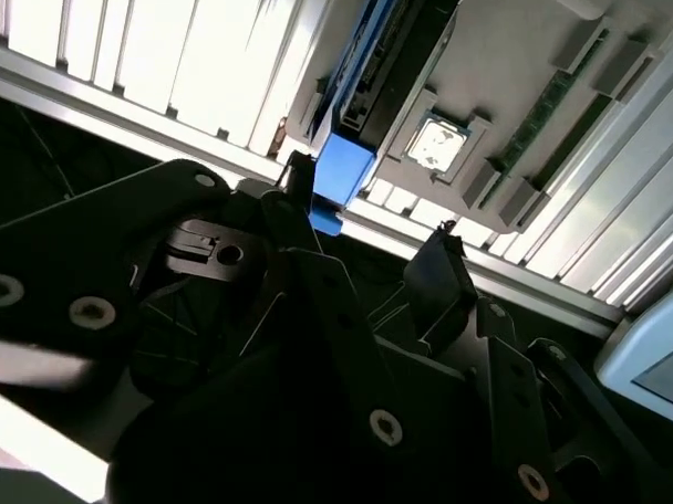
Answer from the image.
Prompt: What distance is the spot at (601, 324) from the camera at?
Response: 433 mm.

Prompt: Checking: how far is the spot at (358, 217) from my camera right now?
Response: 371 mm.

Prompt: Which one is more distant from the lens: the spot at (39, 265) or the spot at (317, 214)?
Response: The spot at (317, 214).

